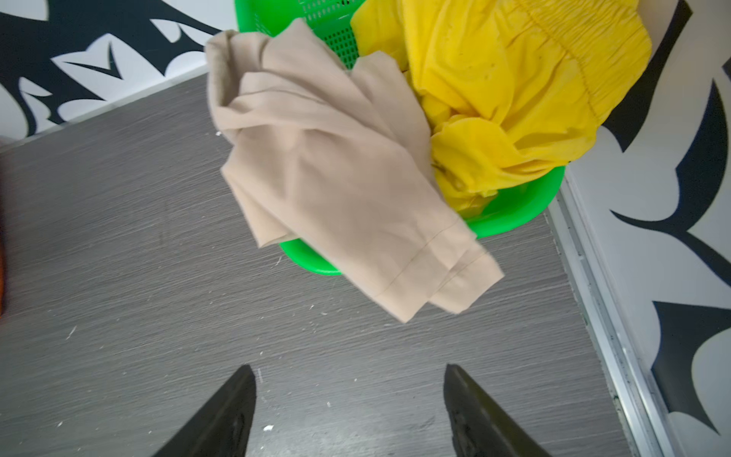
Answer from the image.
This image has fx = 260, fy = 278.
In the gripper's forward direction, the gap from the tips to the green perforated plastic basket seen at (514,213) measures 13.2 centimeters.
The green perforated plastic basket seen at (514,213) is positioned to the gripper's right.
